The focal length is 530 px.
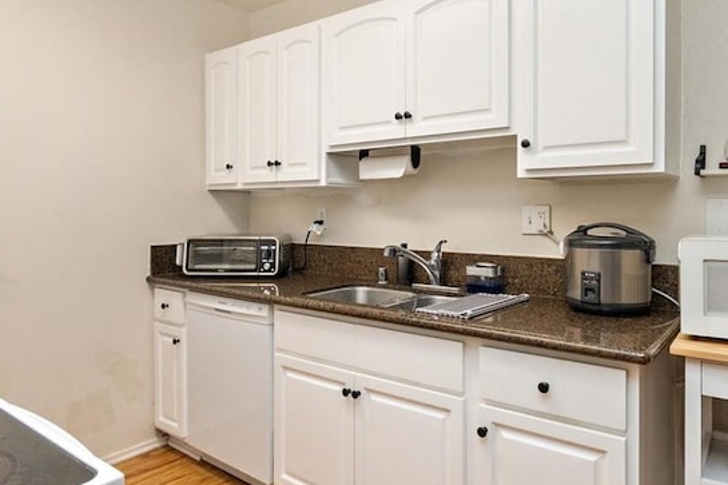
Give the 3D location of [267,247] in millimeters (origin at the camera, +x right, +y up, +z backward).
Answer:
(-481, -27, -2639)

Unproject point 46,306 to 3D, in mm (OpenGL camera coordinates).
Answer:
(-1408, -284, -2349)

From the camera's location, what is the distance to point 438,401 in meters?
1.65

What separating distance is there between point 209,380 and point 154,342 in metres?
0.52

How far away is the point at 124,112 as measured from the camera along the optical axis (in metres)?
2.59

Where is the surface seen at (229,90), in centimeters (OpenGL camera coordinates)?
(-71, 80, -276)

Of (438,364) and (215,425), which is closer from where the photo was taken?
(438,364)

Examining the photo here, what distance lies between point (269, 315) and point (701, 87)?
5.72 feet

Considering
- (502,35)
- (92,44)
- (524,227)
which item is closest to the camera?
(502,35)

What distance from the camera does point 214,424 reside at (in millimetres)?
2382

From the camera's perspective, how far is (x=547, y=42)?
1685mm

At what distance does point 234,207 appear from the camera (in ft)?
10.2

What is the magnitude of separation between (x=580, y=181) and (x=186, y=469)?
7.14ft

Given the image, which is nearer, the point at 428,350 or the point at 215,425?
the point at 428,350

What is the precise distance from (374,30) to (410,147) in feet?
1.62

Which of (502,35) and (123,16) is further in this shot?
(123,16)

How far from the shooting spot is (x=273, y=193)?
3028 mm

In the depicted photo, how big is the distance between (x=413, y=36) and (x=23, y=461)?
1804 millimetres

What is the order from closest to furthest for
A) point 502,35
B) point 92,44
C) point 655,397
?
point 655,397 → point 502,35 → point 92,44

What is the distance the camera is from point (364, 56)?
7.08 feet

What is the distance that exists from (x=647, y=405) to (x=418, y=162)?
1268 millimetres

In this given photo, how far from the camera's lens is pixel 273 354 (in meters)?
2.13

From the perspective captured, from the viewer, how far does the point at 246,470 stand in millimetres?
2252
